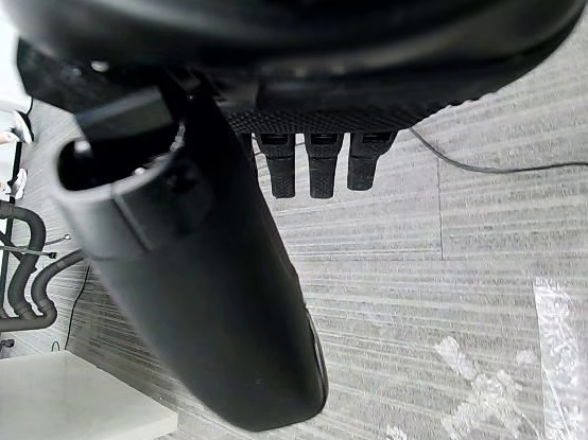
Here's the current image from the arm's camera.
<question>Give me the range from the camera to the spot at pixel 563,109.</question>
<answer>The spot at pixel 563,109 sits about 19.6 inches away.</answer>
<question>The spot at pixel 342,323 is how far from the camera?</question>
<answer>Roughly 28.2 inches from the viewpoint.</answer>
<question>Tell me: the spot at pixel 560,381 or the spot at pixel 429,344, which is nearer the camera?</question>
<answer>The spot at pixel 560,381 is nearer.</answer>
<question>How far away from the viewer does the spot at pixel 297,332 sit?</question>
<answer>Its depth is about 2.8 inches.</answer>
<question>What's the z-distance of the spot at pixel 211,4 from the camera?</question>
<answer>1.6 inches or so.</answer>
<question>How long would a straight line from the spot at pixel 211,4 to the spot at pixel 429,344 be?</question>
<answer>About 26.3 inches.</answer>
